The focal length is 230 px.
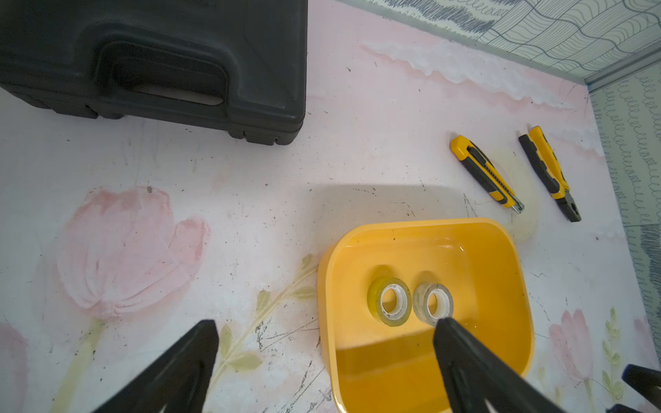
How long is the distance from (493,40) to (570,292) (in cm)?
45.8

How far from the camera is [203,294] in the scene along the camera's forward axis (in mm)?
218

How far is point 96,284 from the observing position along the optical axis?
0.194 meters

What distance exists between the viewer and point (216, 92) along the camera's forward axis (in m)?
0.232

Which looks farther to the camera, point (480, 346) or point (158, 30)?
point (158, 30)

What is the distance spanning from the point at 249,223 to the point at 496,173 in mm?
366

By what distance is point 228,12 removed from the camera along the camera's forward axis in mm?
208

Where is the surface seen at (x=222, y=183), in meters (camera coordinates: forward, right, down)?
(0.242, -0.109, -0.017)

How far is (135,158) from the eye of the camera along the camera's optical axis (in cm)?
22.0

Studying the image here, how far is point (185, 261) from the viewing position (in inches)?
8.60

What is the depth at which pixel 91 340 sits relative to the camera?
0.612 ft

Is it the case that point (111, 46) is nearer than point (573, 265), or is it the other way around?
point (111, 46)

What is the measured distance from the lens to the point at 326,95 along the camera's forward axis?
30.5cm

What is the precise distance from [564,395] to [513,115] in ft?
1.408

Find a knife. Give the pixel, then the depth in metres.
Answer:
(485, 174), 0.349 metres

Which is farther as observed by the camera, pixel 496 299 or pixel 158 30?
pixel 496 299

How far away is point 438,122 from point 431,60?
0.106 metres

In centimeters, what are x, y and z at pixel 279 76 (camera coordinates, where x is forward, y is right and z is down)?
(21.4, -4.3, -10.8)

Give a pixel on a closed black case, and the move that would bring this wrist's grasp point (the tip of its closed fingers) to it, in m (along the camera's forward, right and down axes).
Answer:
[178, 71], offset (0.113, -0.133, -0.160)
